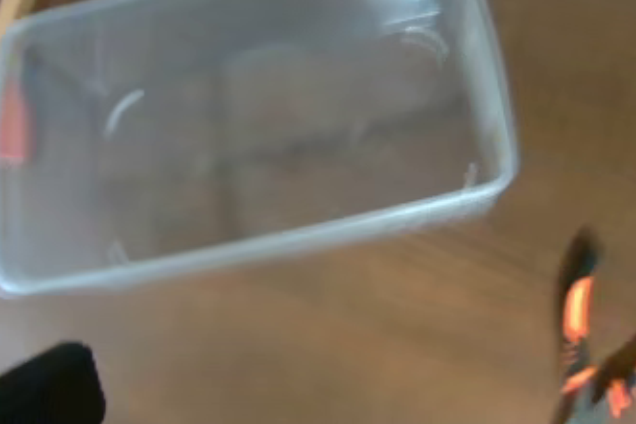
Give the horizontal offset in the image from the fingertips to the pliers @ (604,386).
(1) left: 5.0 inches (2) right: 5.0 inches
2
how far forward must the claw go to be level with the pliers @ (604,386)
(1) 2.1 inches (2) 17.9 inches (3) 8.8 inches (4) 4.3 inches
3
